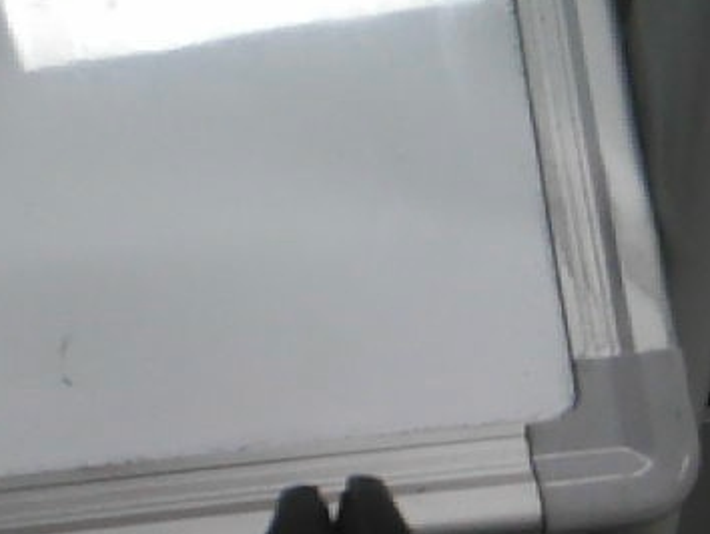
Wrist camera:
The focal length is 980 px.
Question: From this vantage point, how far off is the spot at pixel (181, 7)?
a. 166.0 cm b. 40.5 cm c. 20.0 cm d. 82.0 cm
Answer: c

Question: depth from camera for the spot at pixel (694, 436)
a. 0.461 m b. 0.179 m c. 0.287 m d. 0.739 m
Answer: b

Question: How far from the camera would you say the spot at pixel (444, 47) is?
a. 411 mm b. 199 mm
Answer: b

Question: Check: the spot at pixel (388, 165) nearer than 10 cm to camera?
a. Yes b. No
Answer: b

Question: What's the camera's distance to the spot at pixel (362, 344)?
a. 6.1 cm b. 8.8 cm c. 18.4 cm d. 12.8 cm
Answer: c

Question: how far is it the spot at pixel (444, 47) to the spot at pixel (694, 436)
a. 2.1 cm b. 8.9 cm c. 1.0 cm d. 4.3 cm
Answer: b

